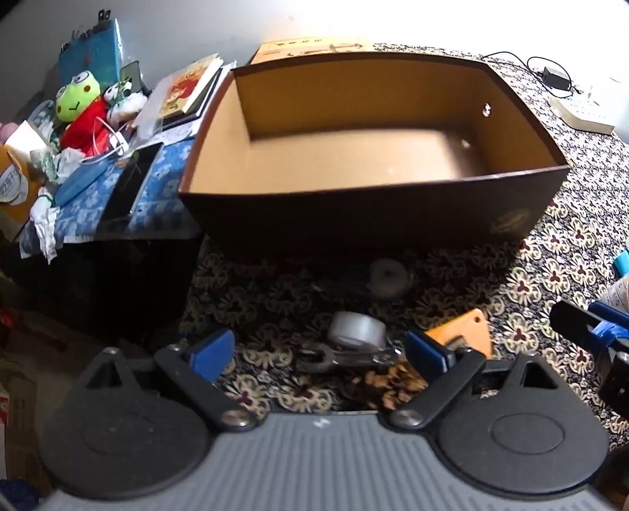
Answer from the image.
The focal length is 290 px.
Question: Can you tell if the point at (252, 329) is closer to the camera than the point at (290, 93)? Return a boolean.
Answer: True

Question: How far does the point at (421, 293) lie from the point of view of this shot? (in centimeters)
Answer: 25.0 cm.

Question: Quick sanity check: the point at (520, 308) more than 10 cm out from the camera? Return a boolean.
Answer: True

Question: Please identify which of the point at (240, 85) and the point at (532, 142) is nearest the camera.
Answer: The point at (532, 142).

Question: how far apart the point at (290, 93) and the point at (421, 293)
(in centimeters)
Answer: 26.3 cm.

